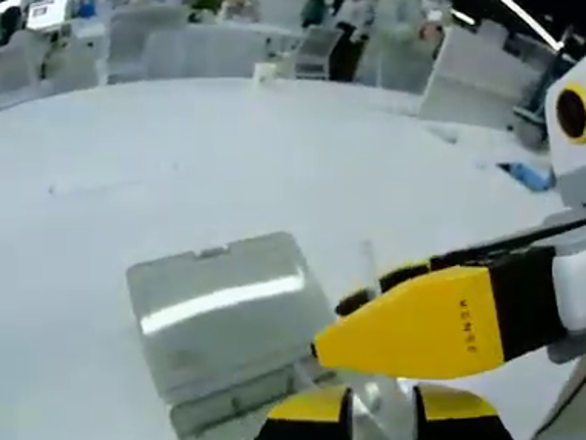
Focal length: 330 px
If you measured straight from the spot at (525,205) to the spot at (445,393) with a ruler, what would you get (centimeters)? A rough figure will do.
81 cm

In this picture, how far from the camera is the spot at (525,205) (centimeters)? A rough figure will do.
68 cm

How far does the camera sit from the spot at (431,173) (centimeters)? A rough figure will do.
69 cm

Give the depth of the spot at (331,254) relative to the camera. Answer in centimeters. A rough figure will do.
42 cm

What distance separates the spot at (445,393) from the camera (centimeters)? A rough figure will do.
8 cm

So how far is the spot at (254,277) from the spot at (331,254) (centimeters)? A rough figure will do.
15 cm

